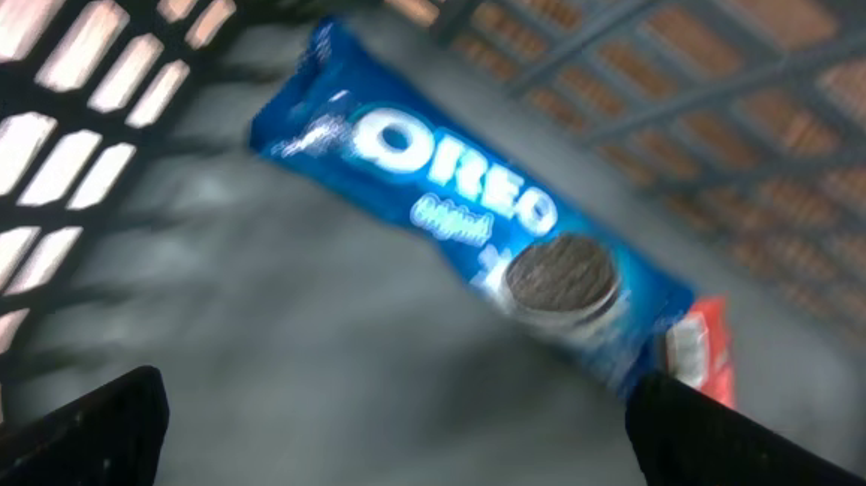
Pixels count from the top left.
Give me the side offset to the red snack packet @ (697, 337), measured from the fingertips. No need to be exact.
14 cm to the right
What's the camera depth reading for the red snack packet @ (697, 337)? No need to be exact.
roughly 22 cm
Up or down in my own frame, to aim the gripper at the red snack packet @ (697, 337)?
down
